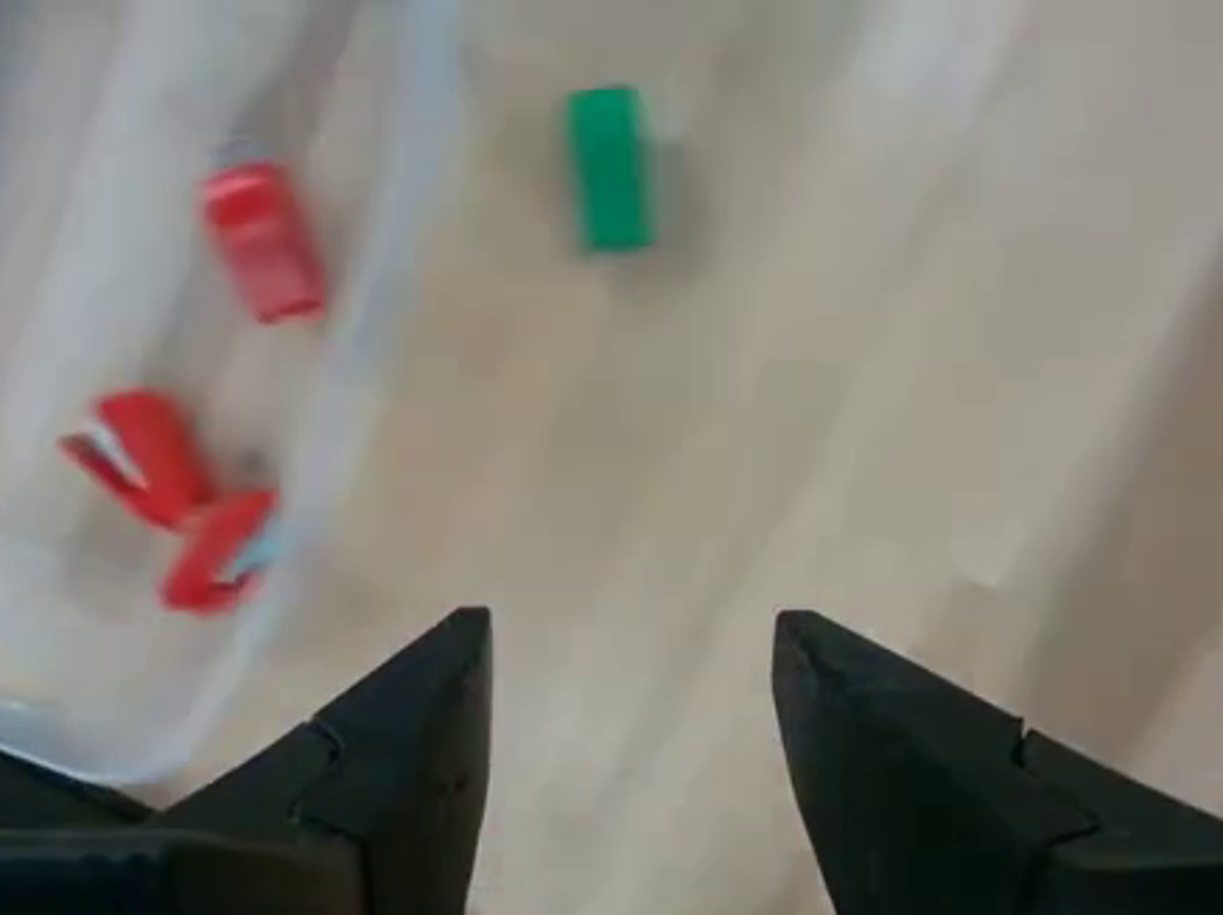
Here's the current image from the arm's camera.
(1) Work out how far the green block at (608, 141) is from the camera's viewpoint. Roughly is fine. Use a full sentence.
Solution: Seen from the camera, the green block at (608, 141) lies at a depth of 0.22 m.
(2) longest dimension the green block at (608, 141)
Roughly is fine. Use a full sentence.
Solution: The length of the green block at (608, 141) is about 0.04 m.
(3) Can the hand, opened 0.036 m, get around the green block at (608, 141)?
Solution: yes
